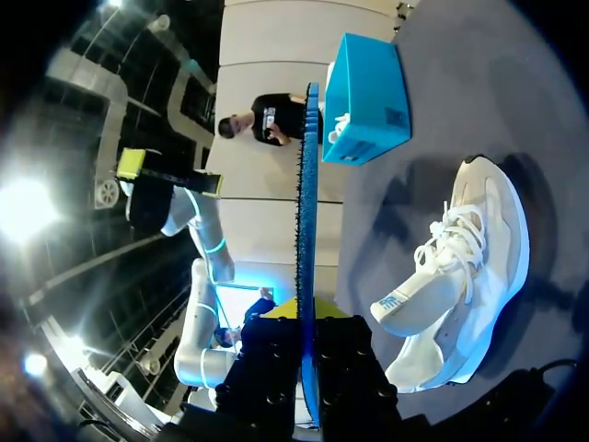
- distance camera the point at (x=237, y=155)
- Roughly 168.2 cm.
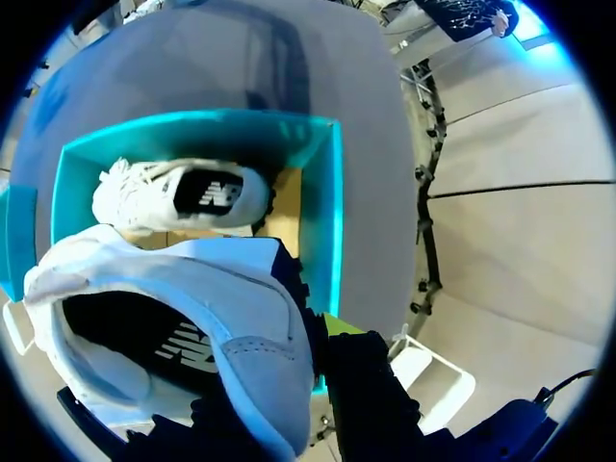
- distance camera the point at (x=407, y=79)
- Roughly 126.2 cm.
